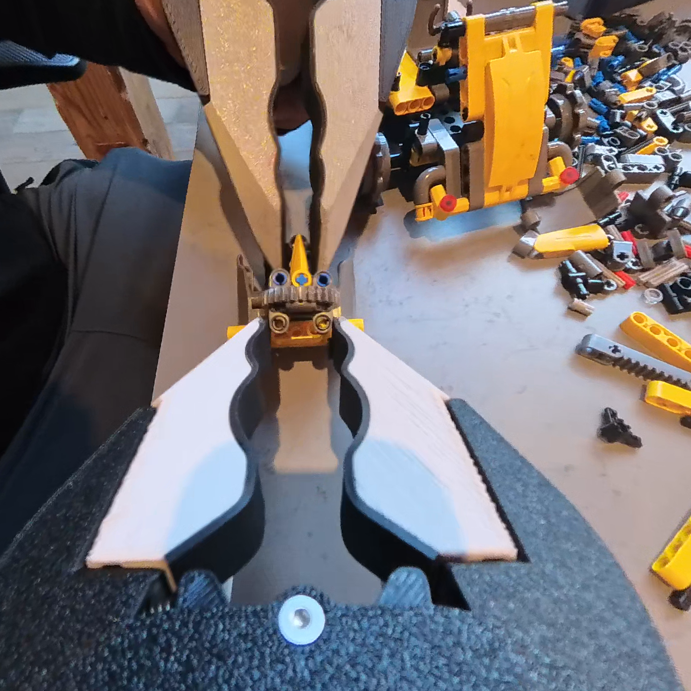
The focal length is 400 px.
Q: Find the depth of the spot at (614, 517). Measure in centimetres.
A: 16.2
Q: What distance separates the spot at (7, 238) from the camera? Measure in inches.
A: 10.6
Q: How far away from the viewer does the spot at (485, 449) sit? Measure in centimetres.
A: 8.6
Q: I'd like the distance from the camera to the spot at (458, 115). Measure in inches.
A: 9.3
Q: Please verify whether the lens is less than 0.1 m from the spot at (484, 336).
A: No
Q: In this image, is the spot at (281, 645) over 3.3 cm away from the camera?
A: Yes
